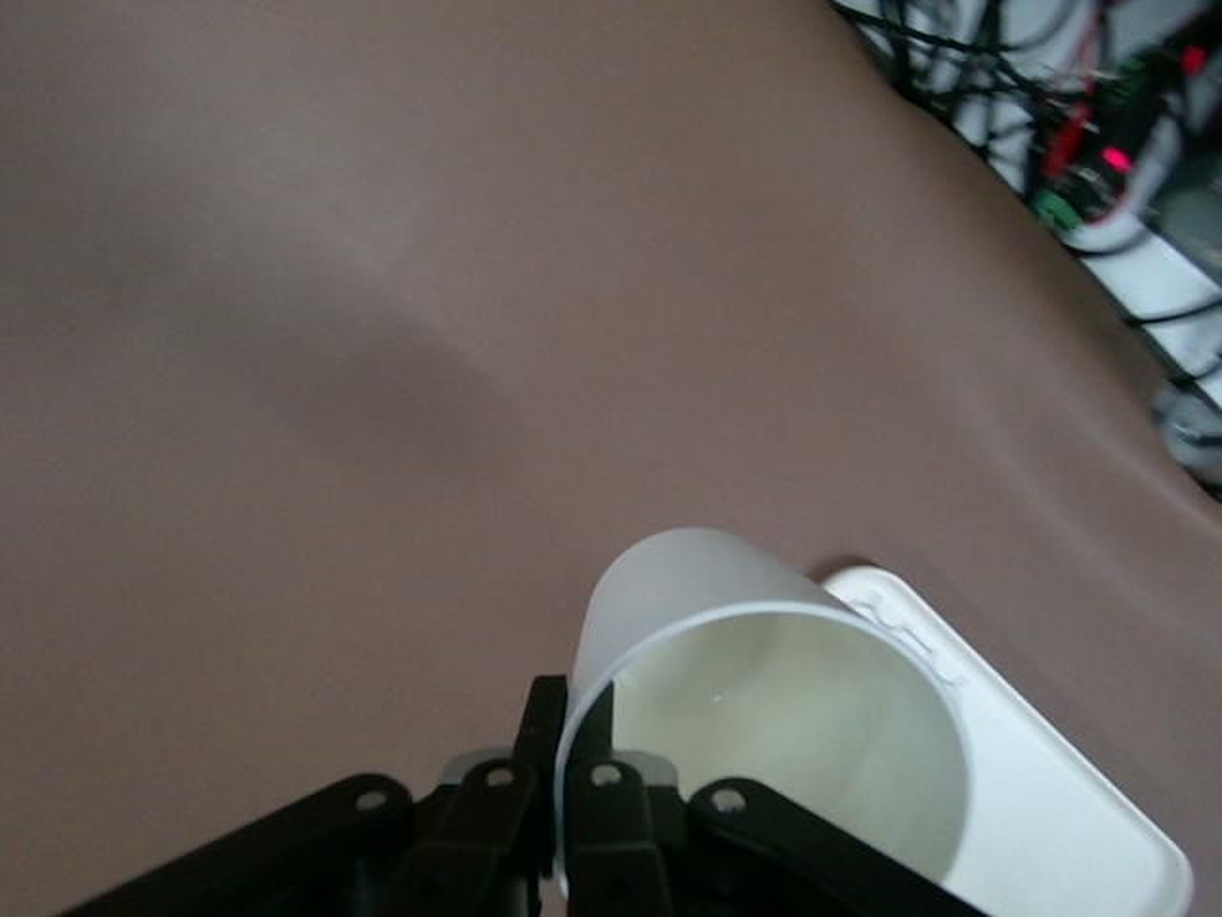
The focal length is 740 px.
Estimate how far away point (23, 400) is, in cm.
38.2
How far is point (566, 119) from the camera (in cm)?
40.3
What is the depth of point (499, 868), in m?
0.089
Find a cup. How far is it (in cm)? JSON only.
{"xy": [745, 673], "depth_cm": 20.8}
